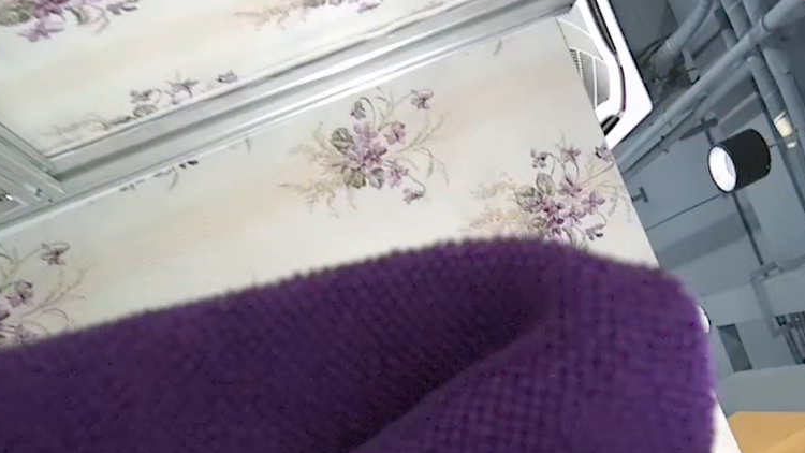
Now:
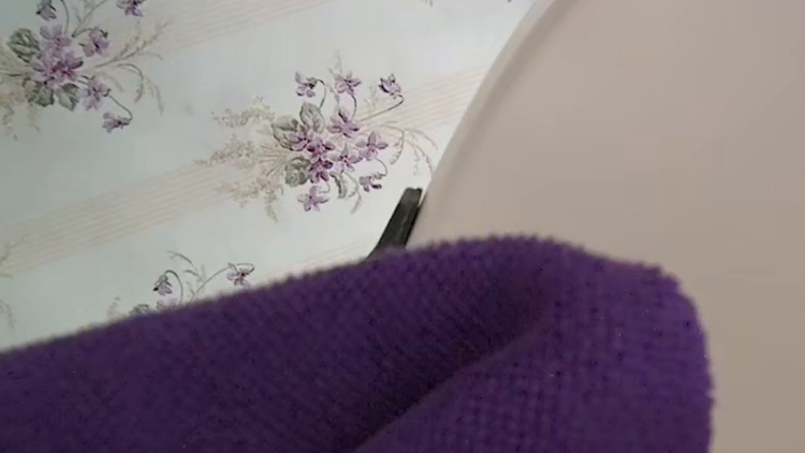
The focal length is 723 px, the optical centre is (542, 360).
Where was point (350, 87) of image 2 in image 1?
hidden
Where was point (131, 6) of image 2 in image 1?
[54, 257]
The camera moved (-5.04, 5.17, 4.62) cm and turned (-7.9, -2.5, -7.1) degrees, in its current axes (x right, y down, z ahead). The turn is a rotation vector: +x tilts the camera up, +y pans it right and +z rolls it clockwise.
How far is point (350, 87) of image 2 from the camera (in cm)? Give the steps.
In image 1: hidden, so can't triangulate
Depth by eye ≈ 68.8 cm
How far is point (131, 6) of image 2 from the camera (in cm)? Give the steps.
In image 1: (54, 257)
Lens distortion: small, but non-square pixels can throw off triangulation
Depth by eye ≈ 64.2 cm
